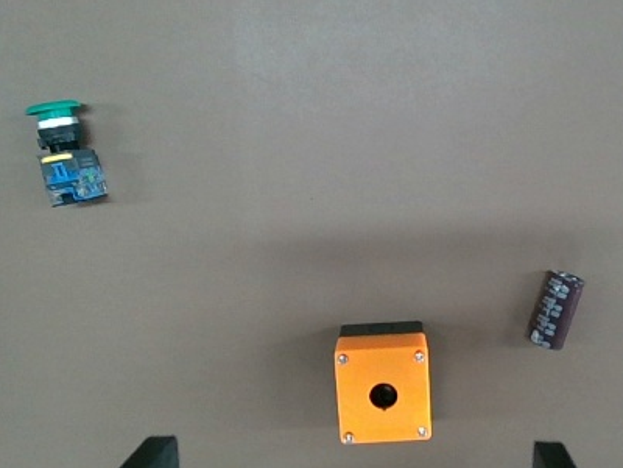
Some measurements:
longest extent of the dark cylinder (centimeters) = 7
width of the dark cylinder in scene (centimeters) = 3
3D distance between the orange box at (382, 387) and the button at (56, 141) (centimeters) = 32
